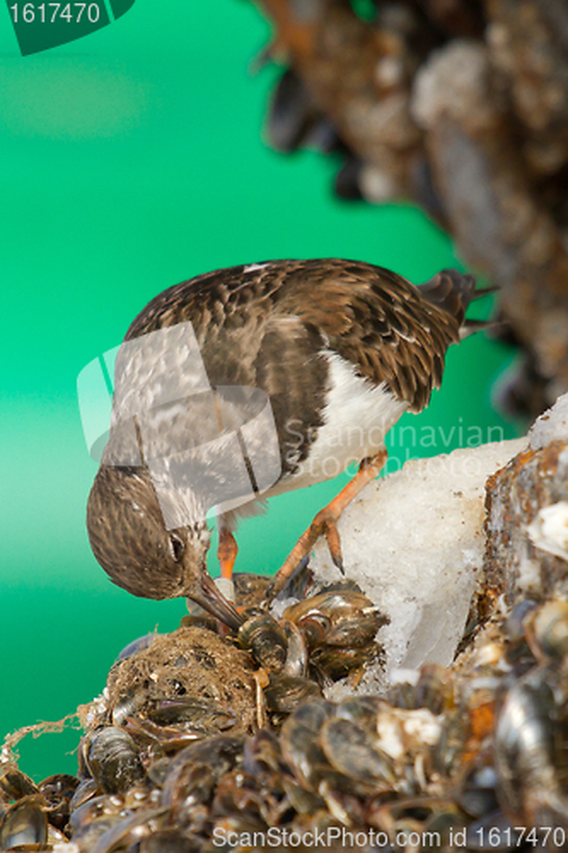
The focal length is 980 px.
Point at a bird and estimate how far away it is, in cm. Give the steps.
Location: (309, 391)
Edges: (104, 568), (456, 272)
Apparent size = √((456 − 104)² + (568 − 272)²) = 460 px
Physical size ≈ 20.3 cm
Distance = focal length × physical size / apparent size = 980 × 20.3 / 460 = 43.2 cm
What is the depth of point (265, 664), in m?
0.352
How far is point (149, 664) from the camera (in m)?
0.352
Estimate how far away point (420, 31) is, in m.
0.189
